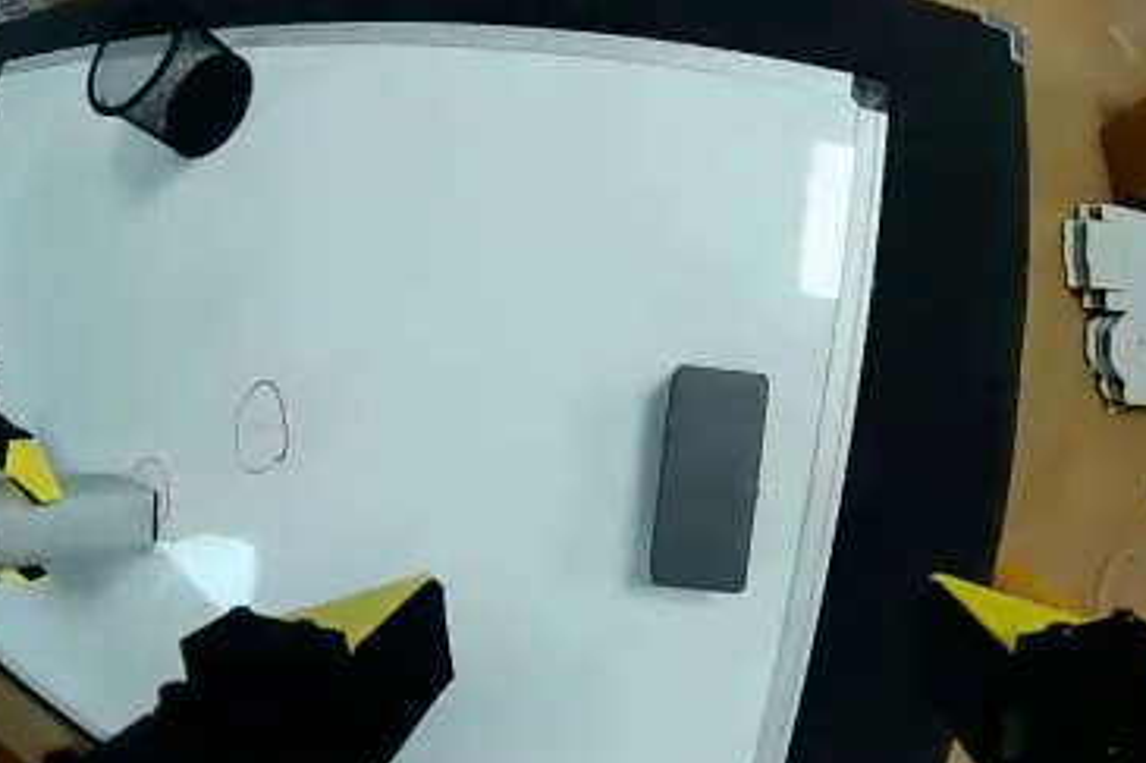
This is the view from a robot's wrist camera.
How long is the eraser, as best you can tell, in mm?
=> approximately 107 mm
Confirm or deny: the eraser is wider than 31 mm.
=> yes
